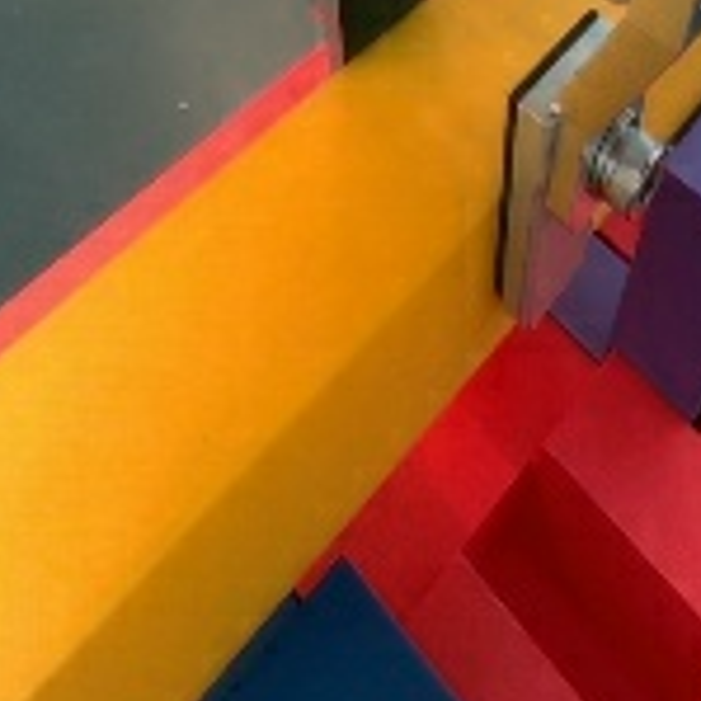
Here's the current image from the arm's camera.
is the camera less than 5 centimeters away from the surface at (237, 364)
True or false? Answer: False
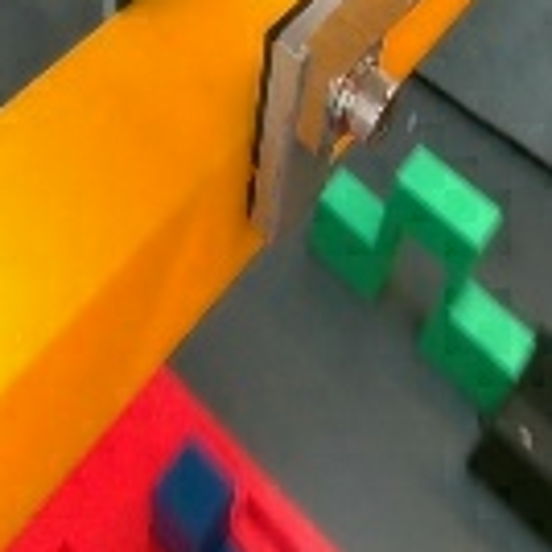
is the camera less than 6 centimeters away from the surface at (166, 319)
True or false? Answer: False
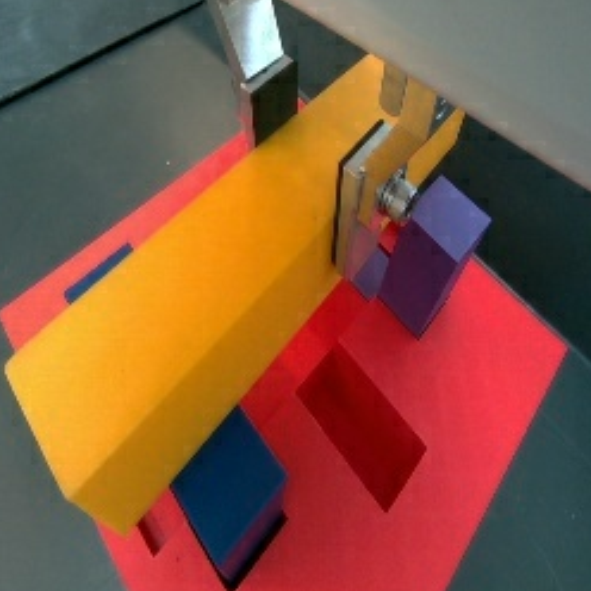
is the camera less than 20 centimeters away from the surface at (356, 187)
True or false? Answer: True
